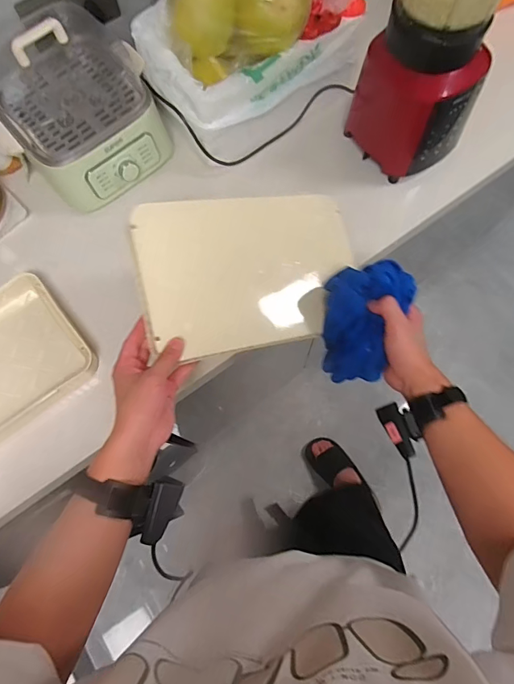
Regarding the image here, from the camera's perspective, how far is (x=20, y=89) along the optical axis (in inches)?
27.91

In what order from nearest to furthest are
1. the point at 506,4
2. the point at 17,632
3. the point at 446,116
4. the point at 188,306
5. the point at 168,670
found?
the point at 168,670 < the point at 17,632 < the point at 188,306 < the point at 446,116 < the point at 506,4

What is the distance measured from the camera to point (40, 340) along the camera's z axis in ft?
2.269

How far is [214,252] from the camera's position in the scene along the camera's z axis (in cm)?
57.8

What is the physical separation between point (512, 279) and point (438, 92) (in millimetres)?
1367

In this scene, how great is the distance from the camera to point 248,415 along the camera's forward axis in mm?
1454

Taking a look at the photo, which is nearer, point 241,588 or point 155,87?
point 241,588

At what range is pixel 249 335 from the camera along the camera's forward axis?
57.7cm

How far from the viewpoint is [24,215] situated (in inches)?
30.37

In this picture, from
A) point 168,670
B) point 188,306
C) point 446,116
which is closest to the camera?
point 168,670

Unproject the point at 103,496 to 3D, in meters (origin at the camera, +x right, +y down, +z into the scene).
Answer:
(-0.162, 0.163, 0.439)

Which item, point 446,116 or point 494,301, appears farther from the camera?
point 494,301

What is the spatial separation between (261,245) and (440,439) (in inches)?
13.55

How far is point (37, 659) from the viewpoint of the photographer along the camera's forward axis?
1.168 feet

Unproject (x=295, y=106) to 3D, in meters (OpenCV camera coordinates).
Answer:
(0.070, -0.423, 0.754)

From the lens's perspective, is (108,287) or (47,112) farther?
(108,287)

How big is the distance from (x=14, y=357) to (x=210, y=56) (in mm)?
597

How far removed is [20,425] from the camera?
659mm

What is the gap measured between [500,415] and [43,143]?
1.692 metres

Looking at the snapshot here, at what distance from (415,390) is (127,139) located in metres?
0.602

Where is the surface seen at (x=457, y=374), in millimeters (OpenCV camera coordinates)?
(808, 133, 1687)

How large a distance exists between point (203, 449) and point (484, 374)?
112.6 cm

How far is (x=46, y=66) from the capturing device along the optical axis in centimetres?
73.0
